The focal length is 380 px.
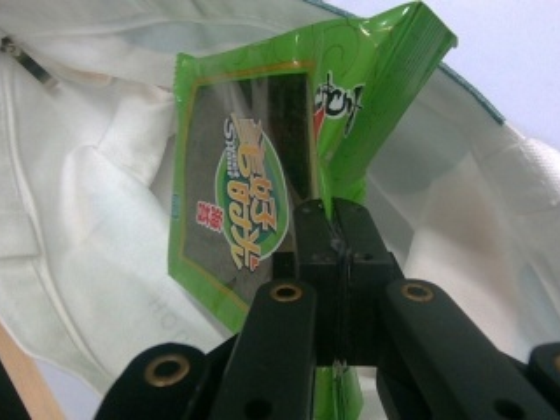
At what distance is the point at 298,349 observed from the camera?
0.188 feet

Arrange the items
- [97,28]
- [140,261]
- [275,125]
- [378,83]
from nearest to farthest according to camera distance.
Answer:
[378,83]
[275,125]
[97,28]
[140,261]

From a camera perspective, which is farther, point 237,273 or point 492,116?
point 237,273

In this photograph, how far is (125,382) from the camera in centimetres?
5.4

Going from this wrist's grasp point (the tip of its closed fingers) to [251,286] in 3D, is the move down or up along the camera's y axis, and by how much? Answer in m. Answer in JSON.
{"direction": "down", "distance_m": 0.024}

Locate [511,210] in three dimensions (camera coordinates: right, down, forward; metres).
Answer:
(0.089, 0.000, 0.142)

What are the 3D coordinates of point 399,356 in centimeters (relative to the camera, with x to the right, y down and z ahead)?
(2.2, 2.6, 6.8)

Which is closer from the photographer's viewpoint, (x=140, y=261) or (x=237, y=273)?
(x=237, y=273)

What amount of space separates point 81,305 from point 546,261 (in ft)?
0.732

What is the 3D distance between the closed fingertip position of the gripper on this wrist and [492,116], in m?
0.070

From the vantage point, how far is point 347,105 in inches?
3.73

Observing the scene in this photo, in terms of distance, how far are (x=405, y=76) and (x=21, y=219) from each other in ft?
0.672

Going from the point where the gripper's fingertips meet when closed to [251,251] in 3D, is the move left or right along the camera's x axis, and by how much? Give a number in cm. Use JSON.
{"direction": "left", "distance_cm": 2.4}

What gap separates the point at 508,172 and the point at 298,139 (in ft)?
0.258

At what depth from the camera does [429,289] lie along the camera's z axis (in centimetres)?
7.1

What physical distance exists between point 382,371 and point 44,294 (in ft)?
0.607

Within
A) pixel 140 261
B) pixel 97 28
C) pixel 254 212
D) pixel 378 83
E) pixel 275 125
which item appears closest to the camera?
pixel 378 83

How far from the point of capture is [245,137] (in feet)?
0.474

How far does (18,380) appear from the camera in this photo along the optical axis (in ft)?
0.930

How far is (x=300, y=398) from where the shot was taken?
49 millimetres

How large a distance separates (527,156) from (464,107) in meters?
0.028

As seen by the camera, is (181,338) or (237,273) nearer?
(237,273)

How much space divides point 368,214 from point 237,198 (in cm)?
7.3

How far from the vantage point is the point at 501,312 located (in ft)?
0.540

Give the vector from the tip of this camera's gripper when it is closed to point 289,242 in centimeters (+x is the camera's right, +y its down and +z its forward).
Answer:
(-1.0, 0.4, 0.9)

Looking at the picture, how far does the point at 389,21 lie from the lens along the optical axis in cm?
8.6

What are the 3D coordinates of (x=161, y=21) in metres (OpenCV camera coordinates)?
(-0.059, -0.094, 0.192)
